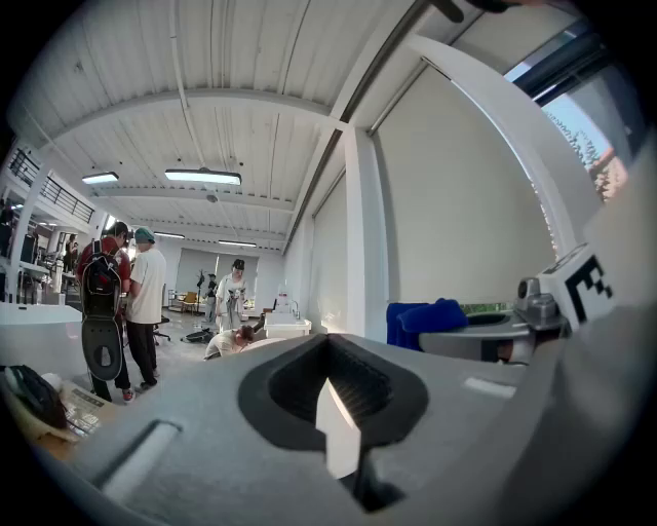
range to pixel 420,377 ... 4.8 centimetres
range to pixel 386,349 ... 7.3 centimetres
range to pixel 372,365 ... 6.1 centimetres
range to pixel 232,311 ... 211.9 centimetres
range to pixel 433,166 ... 61.7 centimetres
